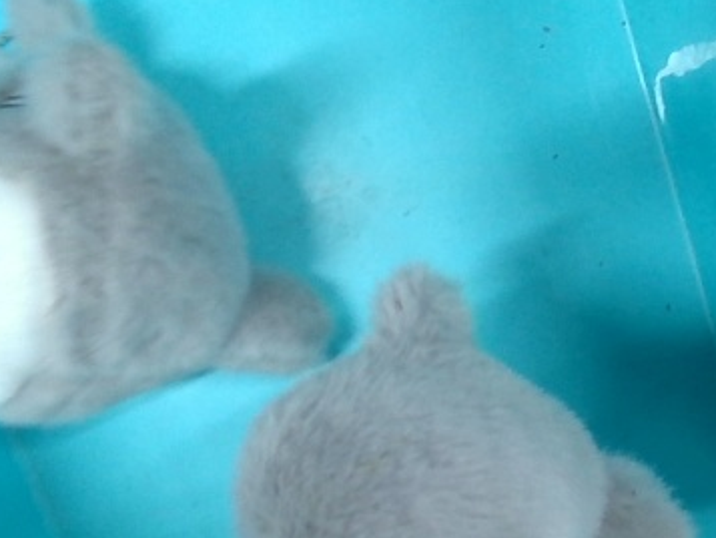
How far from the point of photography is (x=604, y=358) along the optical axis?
0.22 m

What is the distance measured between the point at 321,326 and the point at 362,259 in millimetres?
23

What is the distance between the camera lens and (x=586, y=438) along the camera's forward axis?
150mm

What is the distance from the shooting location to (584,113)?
217 mm

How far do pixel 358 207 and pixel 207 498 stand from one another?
105 millimetres

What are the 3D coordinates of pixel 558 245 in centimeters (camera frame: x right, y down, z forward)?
(5.8, -0.7, 22.2)

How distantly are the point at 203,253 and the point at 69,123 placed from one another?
0.129ft

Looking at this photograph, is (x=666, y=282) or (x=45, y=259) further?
(x=666, y=282)

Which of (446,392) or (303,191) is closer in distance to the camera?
(446,392)

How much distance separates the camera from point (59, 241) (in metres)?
0.17

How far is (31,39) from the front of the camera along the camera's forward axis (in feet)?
0.70

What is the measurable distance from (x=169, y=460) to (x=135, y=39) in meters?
0.13

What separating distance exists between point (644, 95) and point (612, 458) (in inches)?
3.97

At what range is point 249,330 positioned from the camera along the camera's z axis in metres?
0.21

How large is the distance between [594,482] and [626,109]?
0.12 m

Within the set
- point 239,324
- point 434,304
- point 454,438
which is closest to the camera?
point 454,438

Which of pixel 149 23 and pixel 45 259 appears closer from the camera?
pixel 45 259

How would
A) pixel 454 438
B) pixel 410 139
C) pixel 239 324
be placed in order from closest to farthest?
pixel 454 438, pixel 239 324, pixel 410 139

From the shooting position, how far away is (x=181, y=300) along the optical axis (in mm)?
184

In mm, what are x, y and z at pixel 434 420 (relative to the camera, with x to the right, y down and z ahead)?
(13, 26, 129)

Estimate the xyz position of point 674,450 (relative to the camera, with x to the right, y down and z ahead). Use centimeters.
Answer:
(9.5, 5.4, 22.1)

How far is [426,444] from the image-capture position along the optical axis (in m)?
0.13

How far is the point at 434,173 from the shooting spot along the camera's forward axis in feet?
0.74
